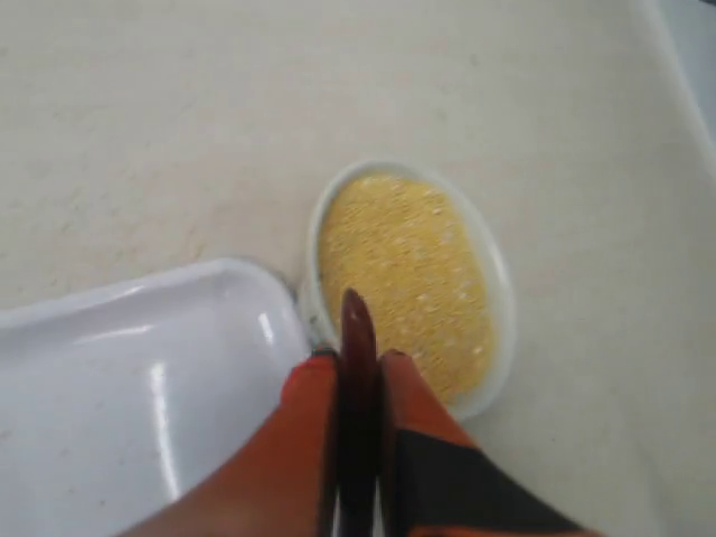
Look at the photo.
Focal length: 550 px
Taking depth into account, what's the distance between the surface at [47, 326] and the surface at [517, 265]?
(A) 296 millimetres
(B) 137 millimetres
(A)
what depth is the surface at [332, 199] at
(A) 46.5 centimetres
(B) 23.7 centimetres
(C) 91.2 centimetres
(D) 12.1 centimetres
(B)
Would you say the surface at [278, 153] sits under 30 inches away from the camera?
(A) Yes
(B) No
(A)
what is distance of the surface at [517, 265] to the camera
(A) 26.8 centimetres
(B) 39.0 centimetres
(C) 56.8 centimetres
(B)
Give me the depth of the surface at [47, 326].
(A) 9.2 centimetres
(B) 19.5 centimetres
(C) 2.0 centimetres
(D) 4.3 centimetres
(B)
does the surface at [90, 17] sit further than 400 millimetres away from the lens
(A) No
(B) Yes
(A)
